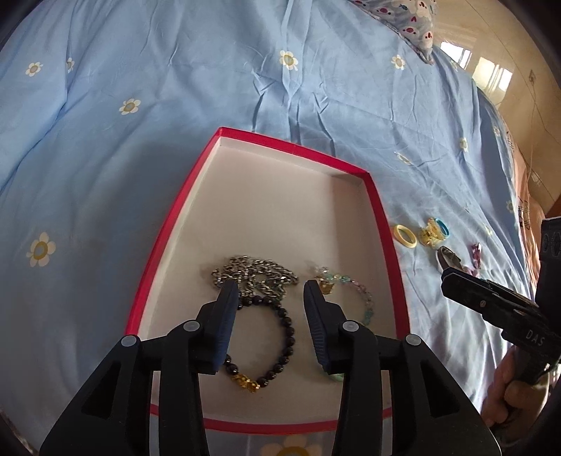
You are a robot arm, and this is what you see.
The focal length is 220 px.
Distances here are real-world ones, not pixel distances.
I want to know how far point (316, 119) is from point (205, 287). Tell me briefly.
The distance from point (316, 119) to point (205, 287) is 15.0 inches.
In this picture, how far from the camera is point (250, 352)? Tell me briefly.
The z-distance from the camera to point (250, 352) is 5.3 inches.
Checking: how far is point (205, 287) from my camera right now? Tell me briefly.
Point (205, 287) is at a depth of 6.2 inches.
